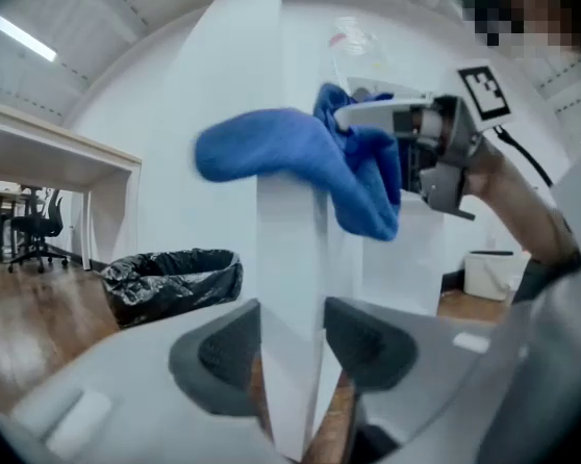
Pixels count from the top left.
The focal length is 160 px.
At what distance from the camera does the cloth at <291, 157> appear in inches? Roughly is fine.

3 inches.

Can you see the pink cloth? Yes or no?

No.

